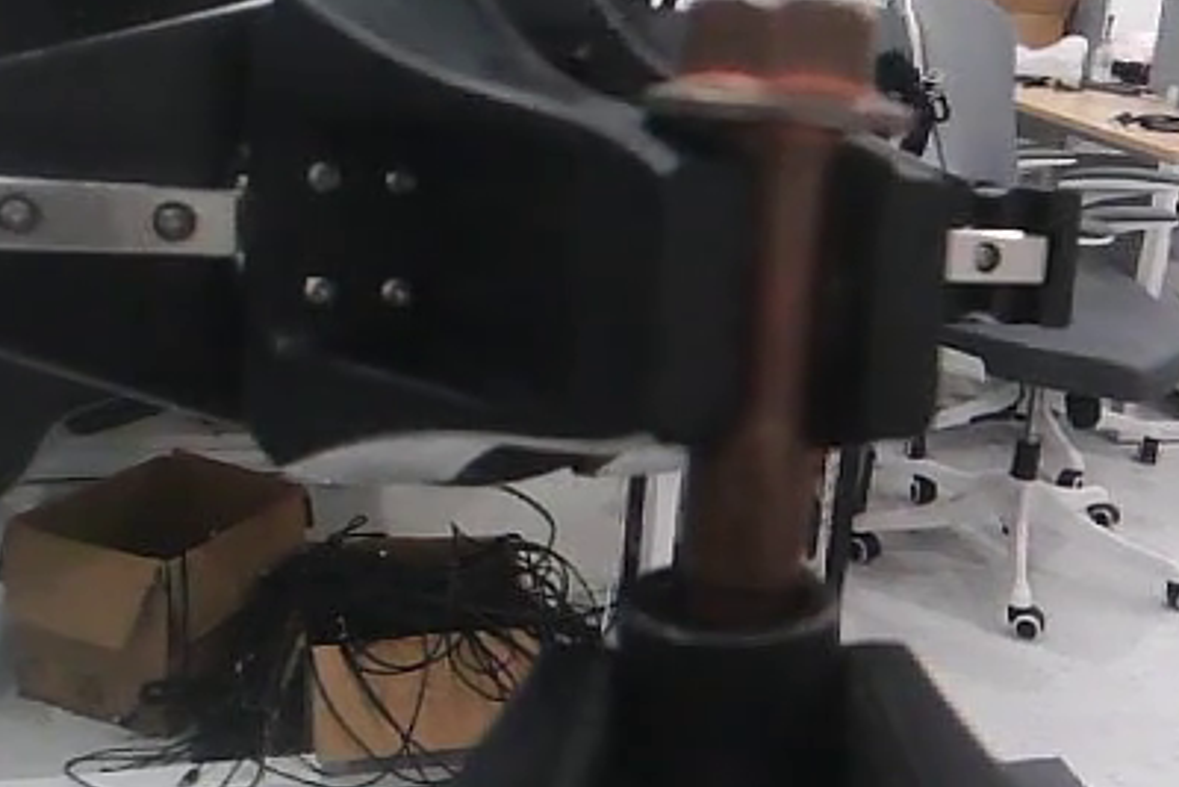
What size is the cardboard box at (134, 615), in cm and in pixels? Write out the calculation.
Real size ≈ 43.0 cm
Opposite edges: (108, 721), (175, 455)
Size in pixels = √((175 − 108)² + (721 − 455)²) = 274 px
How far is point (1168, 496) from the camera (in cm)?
331.1
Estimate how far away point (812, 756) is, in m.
0.11
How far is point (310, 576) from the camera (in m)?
2.10
